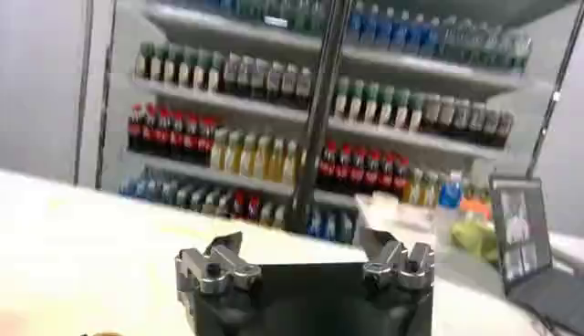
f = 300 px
Operator: Depth of the surface at (501, 254) from the viewer? Report lengths in feet. Leave out the unit.
Robot: 2.1
Operator: How far is the surface at (501, 254) located from the surface at (311, 253)? Report lengths in feet. Leave out the unit.
Robot: 1.3
Operator: Distance of the surface at (311, 253) from the lens? Report lengths in feet. Leave out the unit.
Robot: 2.1
Operator: The surface at (500, 134) is how far from the camera? Report lengths in feet. Leave out the unit.
Robot: 4.7
Operator: is the surface at (335, 171) nearer to camera compared to the surface at (480, 174)
Return a boolean.
Robot: true
Operator: What's the depth of the surface at (554, 44) in this frame? Report lengths in feet. Leave out the unit.
Robot: 5.0
Operator: Report the depth value at the surface at (265, 89). Report lengths in feet. Leave out the unit.
Robot: 4.8
